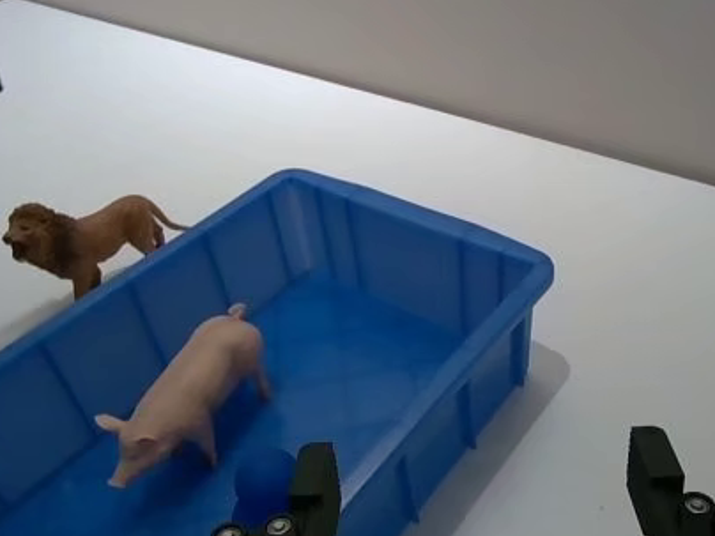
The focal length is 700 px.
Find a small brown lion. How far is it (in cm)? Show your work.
Pixel: (75, 237)
Edges: (29, 264), (140, 194)
Span in pixels = sqrt((140 - 29)^2 + (264 - 194)^2) = 131 px
Actual span ≈ 7.4 cm
Distance = focal length * actual span / span in pixels = 700 * 7.4 / 131 = 39.5 cm
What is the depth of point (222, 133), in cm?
59.2
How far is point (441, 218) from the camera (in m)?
0.361
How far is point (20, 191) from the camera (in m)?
0.533
